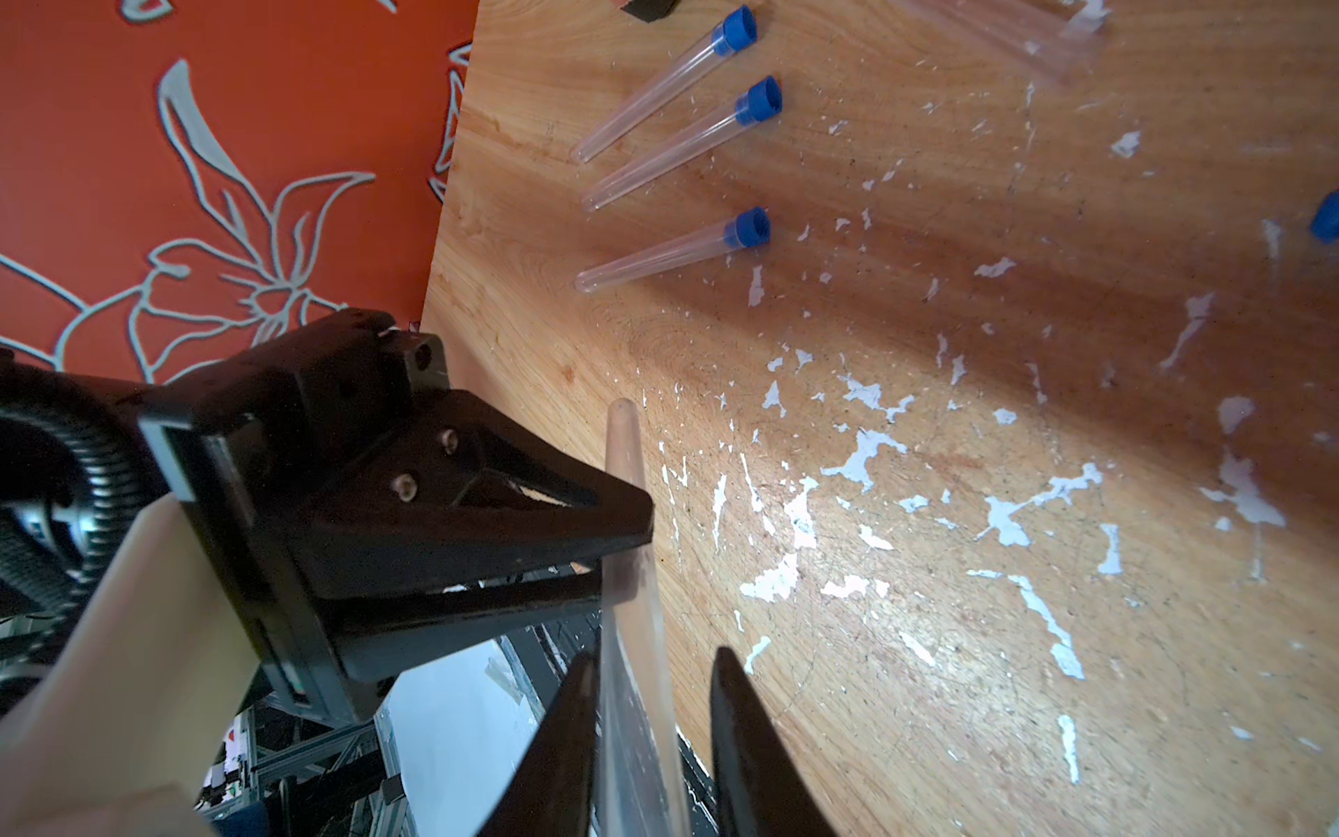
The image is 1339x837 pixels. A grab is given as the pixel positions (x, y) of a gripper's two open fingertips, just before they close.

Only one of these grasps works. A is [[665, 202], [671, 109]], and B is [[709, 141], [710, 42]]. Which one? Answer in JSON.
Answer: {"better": "A", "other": "slips"}

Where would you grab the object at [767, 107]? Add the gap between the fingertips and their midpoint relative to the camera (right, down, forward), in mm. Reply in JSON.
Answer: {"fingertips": [[674, 194], [678, 110]], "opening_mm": 47, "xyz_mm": [13, -144, 282]}

